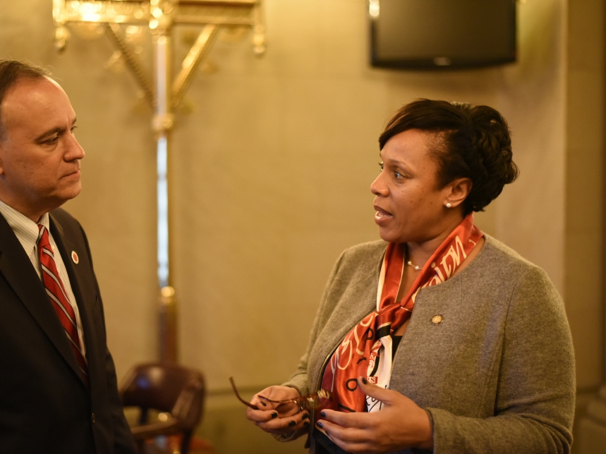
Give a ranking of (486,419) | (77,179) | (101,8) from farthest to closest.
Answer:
(101,8) > (77,179) > (486,419)

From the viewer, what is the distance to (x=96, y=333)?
185 centimetres

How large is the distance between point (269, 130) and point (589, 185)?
6.68 ft

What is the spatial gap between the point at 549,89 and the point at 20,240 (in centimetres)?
338

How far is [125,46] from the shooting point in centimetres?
345

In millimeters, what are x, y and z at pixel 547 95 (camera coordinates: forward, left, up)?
(3998, -1554, 836)

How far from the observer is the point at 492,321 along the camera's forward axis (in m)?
1.58

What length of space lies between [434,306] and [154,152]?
2.58m

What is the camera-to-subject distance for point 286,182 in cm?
403

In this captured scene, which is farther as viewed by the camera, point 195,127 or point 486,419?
point 195,127

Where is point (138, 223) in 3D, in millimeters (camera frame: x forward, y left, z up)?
(3793, 1003, 24)

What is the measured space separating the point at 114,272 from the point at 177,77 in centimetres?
123

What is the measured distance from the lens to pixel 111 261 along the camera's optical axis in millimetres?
3761

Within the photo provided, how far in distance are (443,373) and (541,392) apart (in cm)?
24

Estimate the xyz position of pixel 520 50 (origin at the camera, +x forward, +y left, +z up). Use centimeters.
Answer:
(420, -145, 118)

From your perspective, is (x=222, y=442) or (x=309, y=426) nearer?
(x=309, y=426)

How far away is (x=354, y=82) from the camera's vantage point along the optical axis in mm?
4093

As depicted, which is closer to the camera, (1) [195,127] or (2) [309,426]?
(2) [309,426]

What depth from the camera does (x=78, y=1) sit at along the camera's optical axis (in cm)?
333

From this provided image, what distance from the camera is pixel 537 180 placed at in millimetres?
4085

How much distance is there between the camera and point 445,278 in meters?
1.71

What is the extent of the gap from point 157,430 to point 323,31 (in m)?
2.64

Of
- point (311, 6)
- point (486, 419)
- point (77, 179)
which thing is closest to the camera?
point (486, 419)
